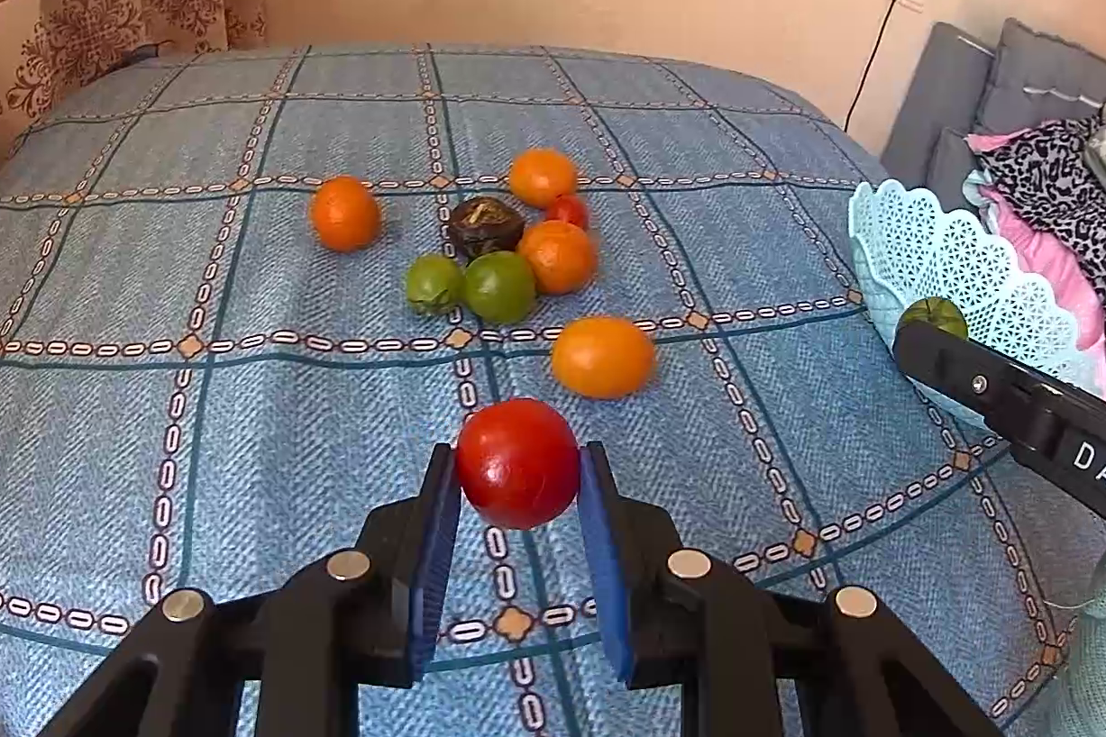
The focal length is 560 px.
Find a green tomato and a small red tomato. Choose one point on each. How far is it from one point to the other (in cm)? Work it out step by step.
Green tomato: pixel (501, 278), depth ≈ 24.8 cm
Small red tomato: pixel (516, 449), depth ≈ 10.8 cm
Gap across the image ≈ 4.4 cm
Depth gap = 24.8 − 10.8 = 14.0 cm
Straight-line distance = √(gap across the image² + depth gap²) = √(4.4² + 14.0²) = 14.7 cm
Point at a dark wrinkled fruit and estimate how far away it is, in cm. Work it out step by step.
Position in the image: (486, 225)
Edges: (448, 234), (522, 217)
Span in the image = √((522 − 448)² + (234 − 217)²) = 76 px
Real span ≈ 4.0 cm
Depth = focal length × real span ÷ span in the image = 560 × 4.0 ÷ 76 = 29.5 cm
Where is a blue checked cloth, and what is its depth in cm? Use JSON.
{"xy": [141, 392], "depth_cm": 20.2}
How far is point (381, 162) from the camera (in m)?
0.347
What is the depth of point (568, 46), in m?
1.130
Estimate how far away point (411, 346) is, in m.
0.249
